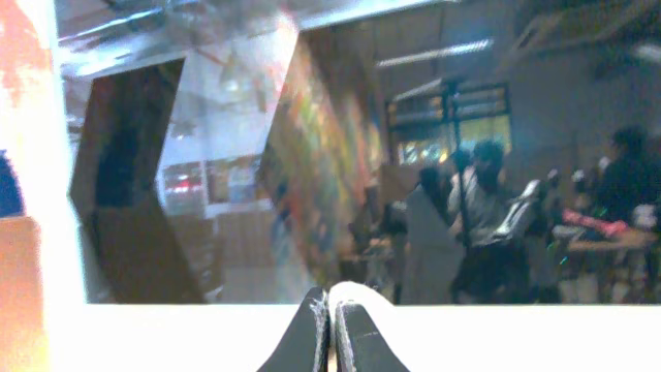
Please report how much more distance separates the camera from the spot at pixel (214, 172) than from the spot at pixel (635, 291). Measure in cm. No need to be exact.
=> 15 cm
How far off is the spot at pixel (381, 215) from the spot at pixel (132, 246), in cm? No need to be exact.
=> 46 cm
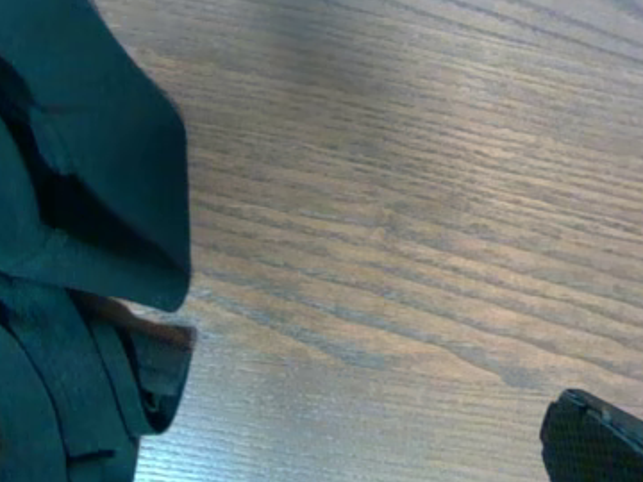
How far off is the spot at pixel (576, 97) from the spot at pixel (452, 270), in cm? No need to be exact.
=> 13 cm
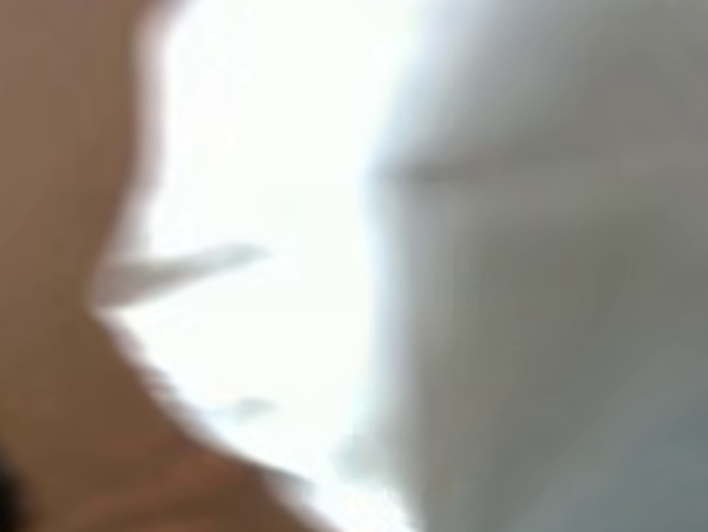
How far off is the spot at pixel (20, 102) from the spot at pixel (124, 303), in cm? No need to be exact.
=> 8 cm
